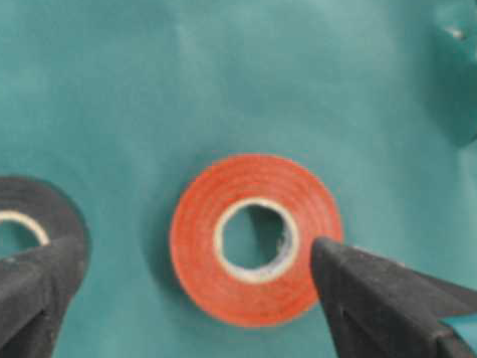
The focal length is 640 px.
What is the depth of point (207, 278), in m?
0.279
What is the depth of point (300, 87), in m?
0.289
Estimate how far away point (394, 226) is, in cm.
29.6
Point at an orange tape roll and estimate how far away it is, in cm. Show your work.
Pixel: (274, 293)
Edges: (220, 319), (285, 159)
Size in pixels = sqrt((285 - 220)^2 + (319 - 159)^2) = 173 px
Physical size: about 7.5 cm
Depth = focal length * physical size / size in pixels = 640 * 7.5 / 173 = 27.7 cm
